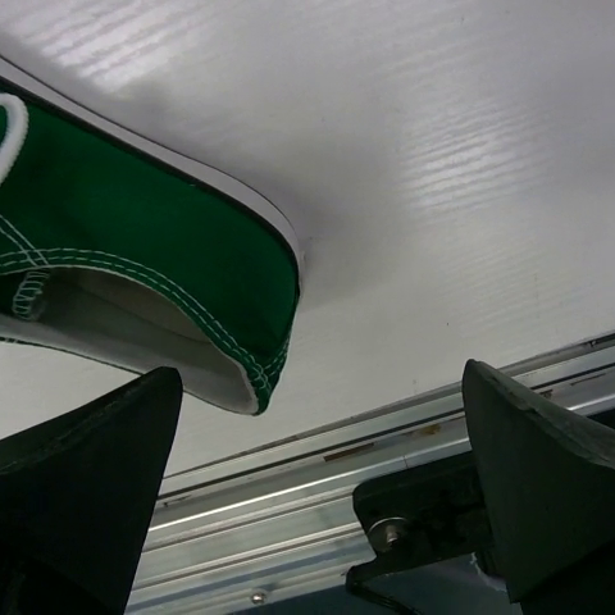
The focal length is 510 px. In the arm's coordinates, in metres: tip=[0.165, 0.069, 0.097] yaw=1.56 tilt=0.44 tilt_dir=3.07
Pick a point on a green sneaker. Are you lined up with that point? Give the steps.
Green sneaker: at (81, 246)
Going straight down, the gripper lands at: (321, 280)
Offset right in the picture ~ -0.075 m
Offset up in the picture ~ 0.033 m
Picture right, in the arm's axes = (cos(yaw), sin(yaw)) = (cos(1.56), sin(1.56)) = (0.011, 1.000)
Picture up, in the arm's axes = (-sin(yaw), cos(yaw)) = (-1.000, 0.011)
Move = offset right * picture right + offset up * picture up = -0.075 * (0.011, 1.000) + 0.033 * (-1.000, 0.011) = (-0.034, -0.075) m
Goal = tip + move = (0.165, 0.069) + (-0.034, -0.075) = (0.131, -0.006) m
Distance to move = sqrt((-0.034)**2 + (-0.075)**2) = 0.082 m
Lined up (within 0.02 m)? 0.082 >= 0.02, so no
